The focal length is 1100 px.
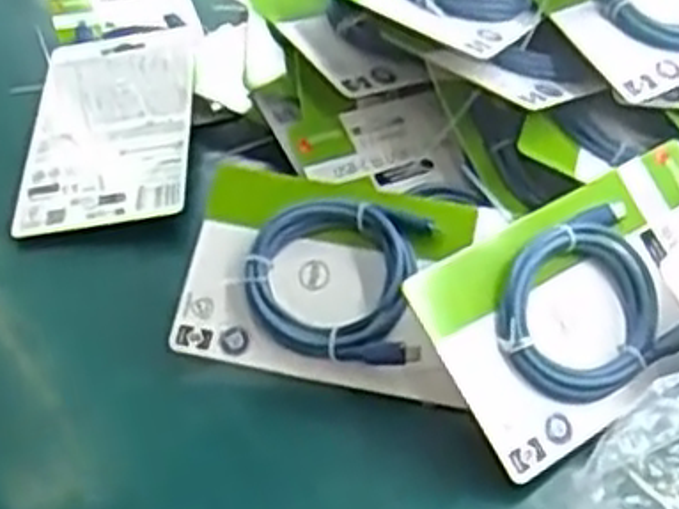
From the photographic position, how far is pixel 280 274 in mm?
545

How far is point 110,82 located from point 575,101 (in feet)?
1.031

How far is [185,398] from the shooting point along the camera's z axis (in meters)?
0.537

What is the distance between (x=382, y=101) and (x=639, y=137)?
141 mm

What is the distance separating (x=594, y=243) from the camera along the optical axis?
510 mm

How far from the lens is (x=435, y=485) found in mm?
481

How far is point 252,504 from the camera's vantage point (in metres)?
0.490

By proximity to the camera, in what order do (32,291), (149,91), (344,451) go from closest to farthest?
(344,451)
(32,291)
(149,91)

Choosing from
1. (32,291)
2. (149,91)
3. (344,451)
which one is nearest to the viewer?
(344,451)

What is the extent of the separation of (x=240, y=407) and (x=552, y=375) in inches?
5.89

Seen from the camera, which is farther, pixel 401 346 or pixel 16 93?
pixel 16 93

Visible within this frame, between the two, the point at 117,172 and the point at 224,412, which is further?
the point at 117,172

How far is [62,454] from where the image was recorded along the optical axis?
0.530m

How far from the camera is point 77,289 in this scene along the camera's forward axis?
60.7 centimetres

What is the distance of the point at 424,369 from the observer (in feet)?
1.679

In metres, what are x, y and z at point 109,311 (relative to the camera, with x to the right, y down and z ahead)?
(-0.120, 0.030, 0.581)

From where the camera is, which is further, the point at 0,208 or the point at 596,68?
the point at 0,208

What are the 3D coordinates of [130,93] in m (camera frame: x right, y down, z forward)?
(-0.133, -0.103, 0.703)

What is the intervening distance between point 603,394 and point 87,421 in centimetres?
24.6

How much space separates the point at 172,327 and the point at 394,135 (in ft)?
0.529

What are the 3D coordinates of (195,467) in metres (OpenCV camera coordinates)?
(-0.066, 0.098, 0.513)

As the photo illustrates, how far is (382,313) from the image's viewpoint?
51.5 cm

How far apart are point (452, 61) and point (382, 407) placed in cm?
17.5
